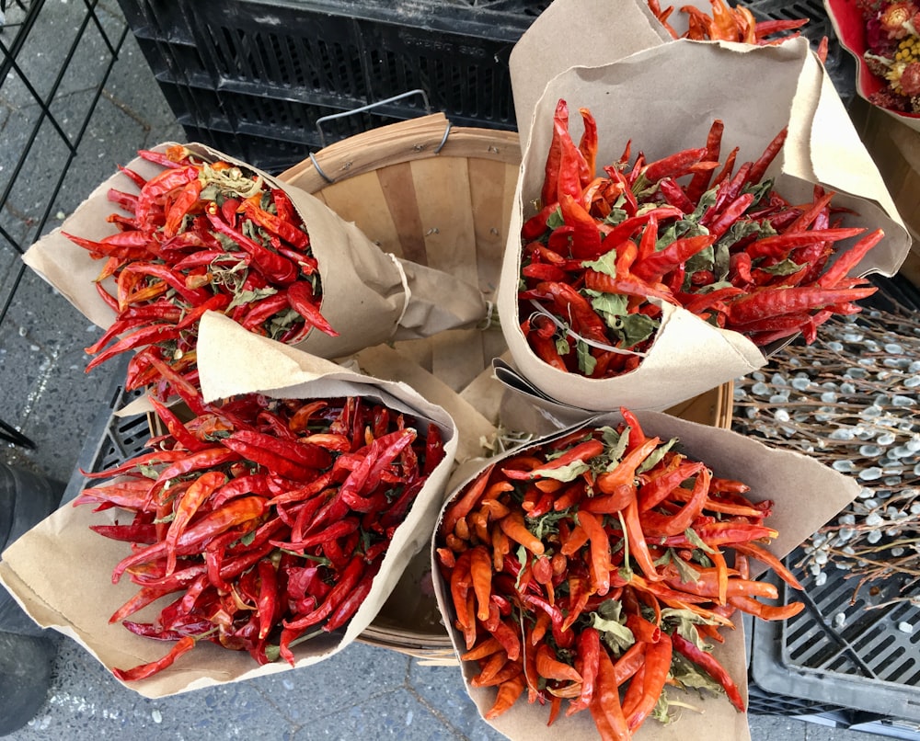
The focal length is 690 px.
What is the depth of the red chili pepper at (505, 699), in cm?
80.0
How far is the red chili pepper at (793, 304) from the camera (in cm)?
80.4
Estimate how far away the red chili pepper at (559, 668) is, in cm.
77.5
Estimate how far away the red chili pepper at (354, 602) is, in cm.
83.9
